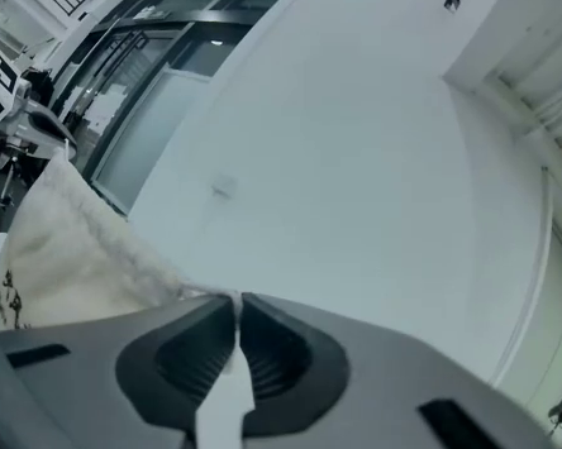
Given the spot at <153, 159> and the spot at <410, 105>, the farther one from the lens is the spot at <153, 159>.
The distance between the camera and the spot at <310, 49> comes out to 807 millimeters.
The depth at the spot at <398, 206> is 763 millimeters.
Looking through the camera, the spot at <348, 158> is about 773 millimeters away.
